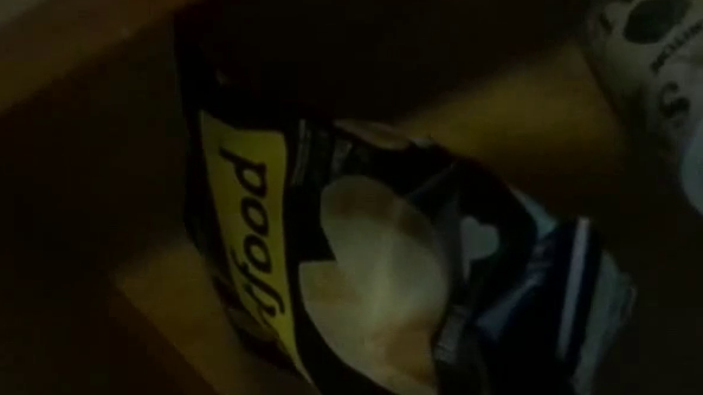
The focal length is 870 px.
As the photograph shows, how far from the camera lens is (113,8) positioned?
118 mm

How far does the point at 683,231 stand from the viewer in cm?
32.1

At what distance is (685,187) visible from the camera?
0.656 feet

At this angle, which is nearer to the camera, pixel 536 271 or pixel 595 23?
pixel 536 271

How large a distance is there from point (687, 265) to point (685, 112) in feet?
0.490

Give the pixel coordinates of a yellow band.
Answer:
[258, 232]

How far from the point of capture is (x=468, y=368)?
0.519 ft

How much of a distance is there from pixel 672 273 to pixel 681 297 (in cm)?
1.5

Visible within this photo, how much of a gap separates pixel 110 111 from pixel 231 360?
111mm

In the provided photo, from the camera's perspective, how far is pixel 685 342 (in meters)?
0.354

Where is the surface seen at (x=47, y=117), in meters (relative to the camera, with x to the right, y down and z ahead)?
(-0.093, -0.024, 0.270)

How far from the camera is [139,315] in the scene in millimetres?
310

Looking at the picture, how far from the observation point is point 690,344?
35.5 centimetres

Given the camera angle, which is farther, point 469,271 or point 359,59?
point 359,59

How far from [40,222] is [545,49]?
0.170m

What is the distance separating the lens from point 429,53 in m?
0.269

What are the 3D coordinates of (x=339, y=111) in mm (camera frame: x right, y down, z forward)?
(-4, -26, 276)

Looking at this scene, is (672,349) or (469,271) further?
(672,349)
